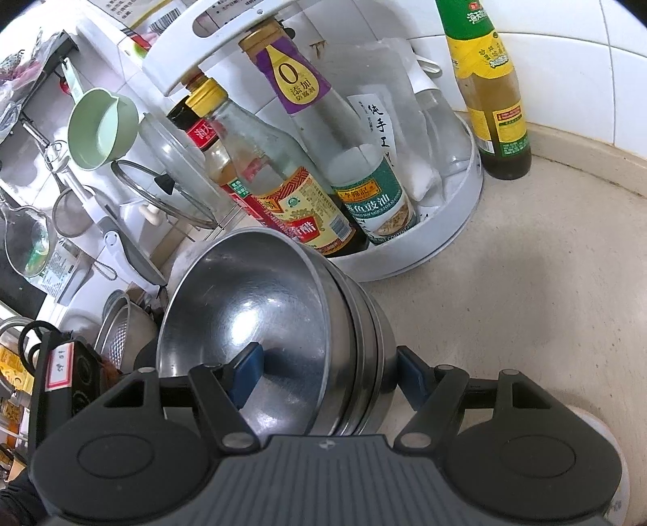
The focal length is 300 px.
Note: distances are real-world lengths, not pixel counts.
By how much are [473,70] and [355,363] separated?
0.259m

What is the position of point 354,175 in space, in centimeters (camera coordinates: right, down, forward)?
(2.2, -8.2, 23.4)

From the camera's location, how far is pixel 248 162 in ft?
0.759

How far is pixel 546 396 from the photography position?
0.210 feet

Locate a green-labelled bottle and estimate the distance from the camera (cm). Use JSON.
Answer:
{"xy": [493, 100], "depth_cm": 21.1}

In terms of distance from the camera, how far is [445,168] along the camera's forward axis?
279 millimetres

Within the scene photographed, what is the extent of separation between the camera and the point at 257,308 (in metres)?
0.165

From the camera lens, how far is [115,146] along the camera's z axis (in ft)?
1.239

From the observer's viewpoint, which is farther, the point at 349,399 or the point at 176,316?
the point at 176,316

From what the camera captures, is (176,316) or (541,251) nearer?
(176,316)

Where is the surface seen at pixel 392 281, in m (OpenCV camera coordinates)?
(0.066, 0.005, 0.300)

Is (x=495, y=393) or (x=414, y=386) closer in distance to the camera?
(x=495, y=393)

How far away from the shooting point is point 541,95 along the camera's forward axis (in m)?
0.215

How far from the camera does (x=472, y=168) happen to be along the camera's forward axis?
256mm

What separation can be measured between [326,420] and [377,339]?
0.037 meters

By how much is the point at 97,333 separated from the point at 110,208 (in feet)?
1.117

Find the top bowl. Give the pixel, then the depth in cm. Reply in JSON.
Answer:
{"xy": [251, 324], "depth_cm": 16.4}

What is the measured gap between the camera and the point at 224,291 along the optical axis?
16.5 cm

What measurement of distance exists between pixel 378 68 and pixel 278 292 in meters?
0.193
